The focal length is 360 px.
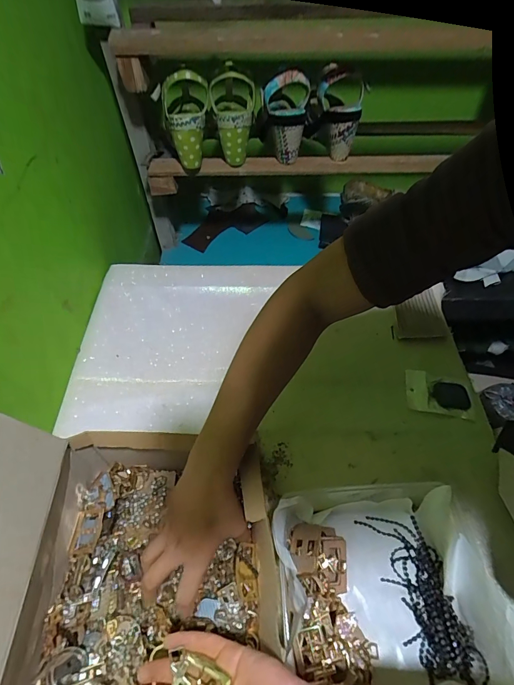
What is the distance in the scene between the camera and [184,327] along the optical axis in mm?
593

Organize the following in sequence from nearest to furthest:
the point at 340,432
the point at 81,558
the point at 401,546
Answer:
the point at 81,558 < the point at 401,546 < the point at 340,432

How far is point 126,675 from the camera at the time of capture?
314 mm

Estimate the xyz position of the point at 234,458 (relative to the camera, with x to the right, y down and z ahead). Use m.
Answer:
(-0.021, 0.108, 0.333)

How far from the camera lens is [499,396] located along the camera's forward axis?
43.45 inches

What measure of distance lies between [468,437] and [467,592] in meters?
0.195

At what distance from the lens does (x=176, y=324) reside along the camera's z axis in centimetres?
59.6

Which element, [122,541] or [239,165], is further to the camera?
[239,165]

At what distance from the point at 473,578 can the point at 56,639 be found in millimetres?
414

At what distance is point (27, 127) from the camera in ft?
1.761

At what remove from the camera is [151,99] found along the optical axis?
22.61 inches

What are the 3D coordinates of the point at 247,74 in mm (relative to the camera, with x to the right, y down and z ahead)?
(-14, -427, 569)

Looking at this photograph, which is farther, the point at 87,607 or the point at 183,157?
the point at 183,157

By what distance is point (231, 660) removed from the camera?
277 millimetres

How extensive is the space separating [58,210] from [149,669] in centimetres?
64.7

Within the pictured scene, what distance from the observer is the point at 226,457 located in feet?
1.089

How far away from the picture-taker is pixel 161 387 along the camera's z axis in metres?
0.533

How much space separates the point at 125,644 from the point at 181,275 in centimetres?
50.6

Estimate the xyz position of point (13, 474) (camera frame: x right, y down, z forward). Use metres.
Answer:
(-0.213, 0.116, 0.314)

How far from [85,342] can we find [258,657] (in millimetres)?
467

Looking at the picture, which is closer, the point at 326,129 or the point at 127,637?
the point at 127,637

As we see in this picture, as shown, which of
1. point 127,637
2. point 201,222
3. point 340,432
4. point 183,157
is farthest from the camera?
point 201,222

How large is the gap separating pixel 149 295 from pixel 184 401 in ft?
0.674
